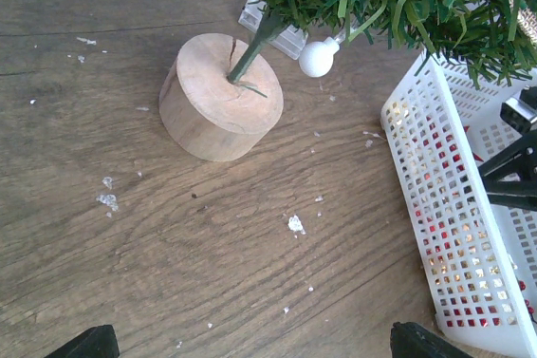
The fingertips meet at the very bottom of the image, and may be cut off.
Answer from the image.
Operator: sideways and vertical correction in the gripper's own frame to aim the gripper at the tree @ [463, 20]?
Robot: right 9.8 cm, up 8.0 cm
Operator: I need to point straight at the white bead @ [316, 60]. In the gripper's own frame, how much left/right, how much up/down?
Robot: right 2.9 cm, up 6.3 cm
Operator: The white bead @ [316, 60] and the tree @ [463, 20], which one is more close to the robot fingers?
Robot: the white bead
